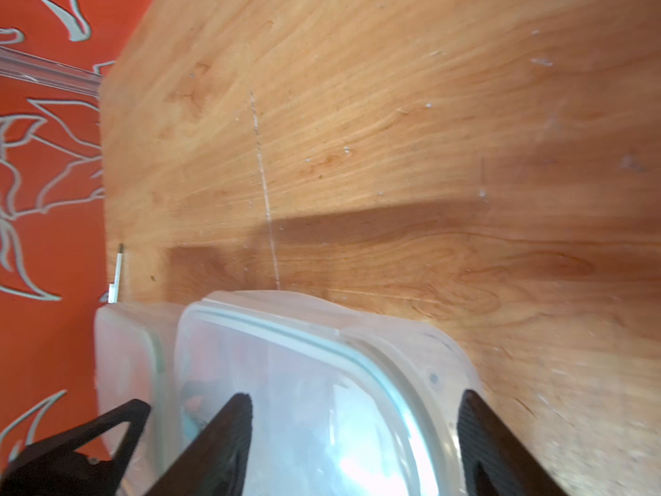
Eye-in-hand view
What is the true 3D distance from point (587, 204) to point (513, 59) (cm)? 6.5cm
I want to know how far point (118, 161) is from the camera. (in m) 0.570m
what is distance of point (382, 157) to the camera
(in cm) 17.6cm
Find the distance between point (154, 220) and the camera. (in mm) 451mm
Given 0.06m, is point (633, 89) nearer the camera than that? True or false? false
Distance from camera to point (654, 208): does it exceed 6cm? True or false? true
